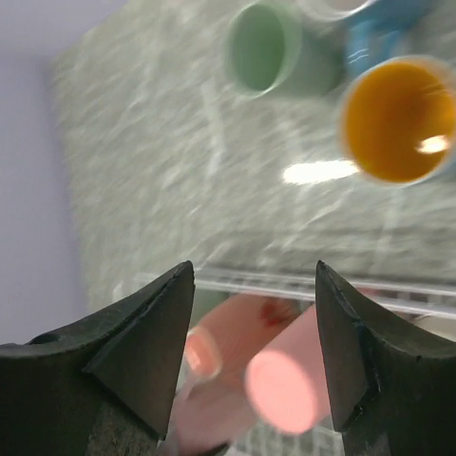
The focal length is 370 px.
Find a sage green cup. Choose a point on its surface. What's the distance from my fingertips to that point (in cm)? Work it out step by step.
Where the fingertips would meet: at (251, 272), depth ≈ 14.9 cm
Sage green cup: at (274, 56), depth ≈ 36.7 cm
Forward = object depth − fingertip depth = 36.7 − 14.9 = 21.8 cm
Right of the fingertips ≈ 1.4 cm
Down from the fingertips ≈ -18.6 cm
Straight-line distance = √(forward² + right² + down²) = √(21.8² + 1.4² + (-18.6)²) = 28.7 cm
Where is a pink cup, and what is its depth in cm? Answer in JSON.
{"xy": [287, 389], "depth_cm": 25.2}
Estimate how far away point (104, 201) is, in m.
0.71
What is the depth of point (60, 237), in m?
0.80
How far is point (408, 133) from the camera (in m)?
0.33
